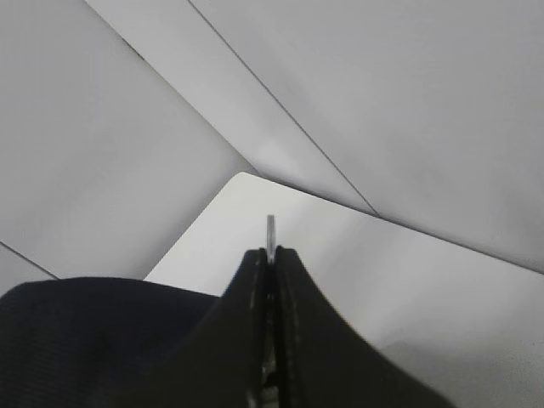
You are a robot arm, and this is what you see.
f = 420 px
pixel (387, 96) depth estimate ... 22.2 cm
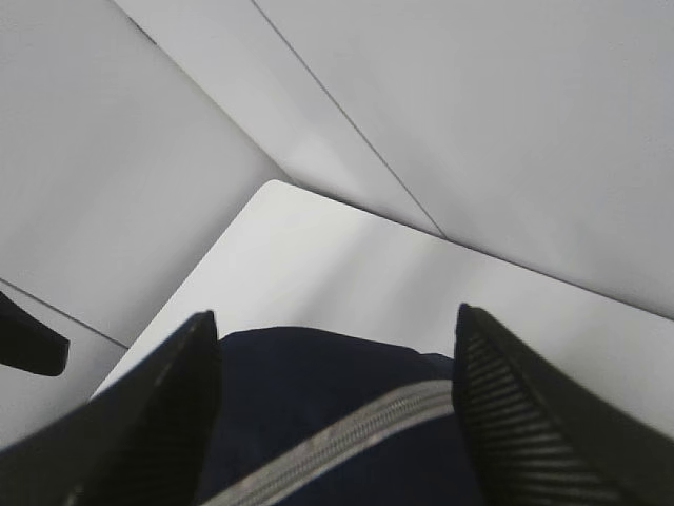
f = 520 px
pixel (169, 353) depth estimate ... 9.5 cm
